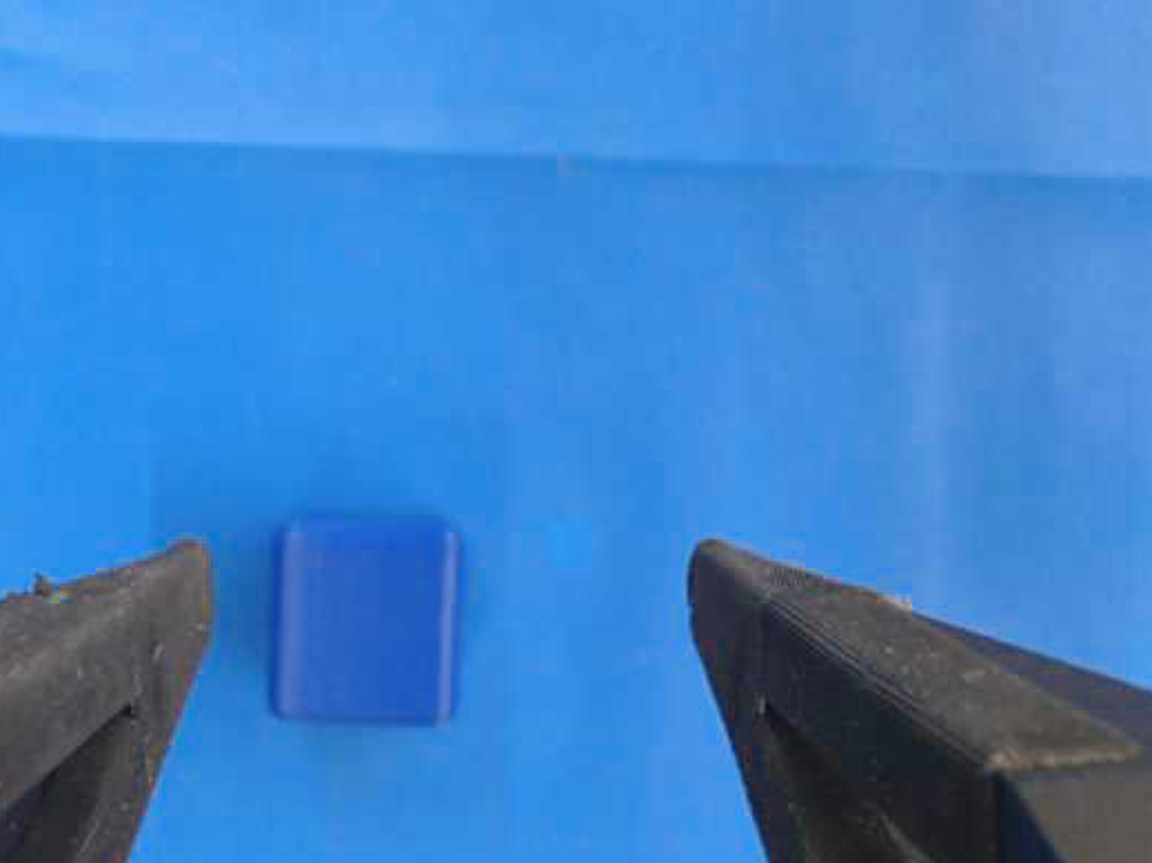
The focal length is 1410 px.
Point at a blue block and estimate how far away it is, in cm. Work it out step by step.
Pixel: (365, 620)
Opposite edges: (361, 722), (368, 516)
Size in pixels = √((368 - 361)² + (722 - 516)²) = 206 px
Actual size ≈ 4.2 cm
Depth = focal length · actual size / size in pixels = 1410 · 4.2 / 206 = 28.7 cm
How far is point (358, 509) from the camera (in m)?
0.323
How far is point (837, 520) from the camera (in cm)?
32.7
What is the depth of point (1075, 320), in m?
0.324
